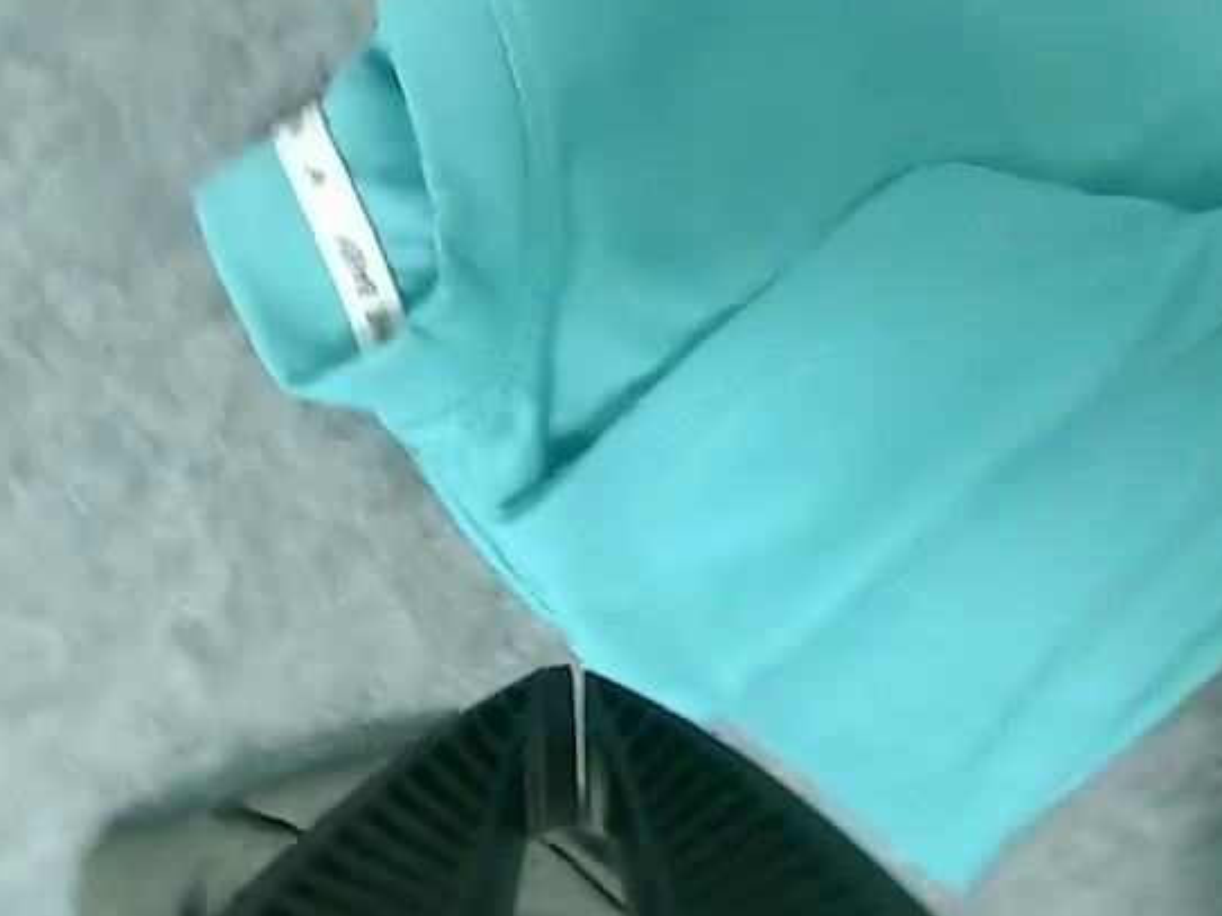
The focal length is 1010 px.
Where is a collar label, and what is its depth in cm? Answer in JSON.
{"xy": [340, 230], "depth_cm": 19.6}
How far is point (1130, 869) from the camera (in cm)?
21.3
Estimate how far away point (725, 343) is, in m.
0.20
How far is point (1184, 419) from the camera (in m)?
0.19
